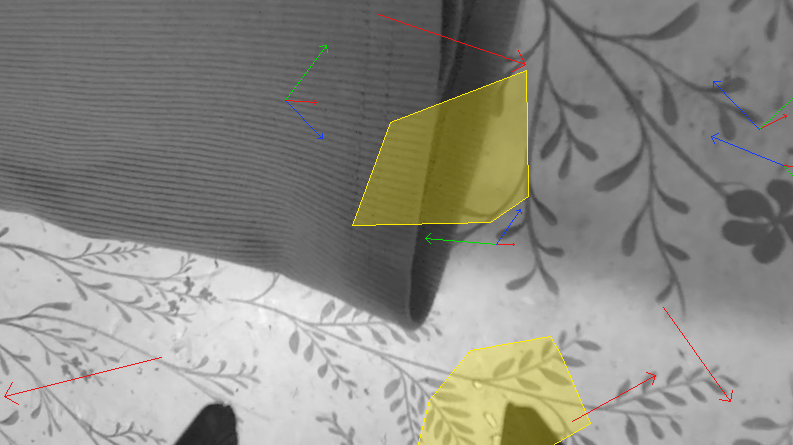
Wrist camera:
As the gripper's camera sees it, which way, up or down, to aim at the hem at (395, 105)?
It's up.
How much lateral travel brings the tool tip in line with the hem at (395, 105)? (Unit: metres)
Estimate: 0.008 m to the right.
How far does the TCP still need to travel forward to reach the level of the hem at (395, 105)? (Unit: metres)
0.049 m in the pointing direction.
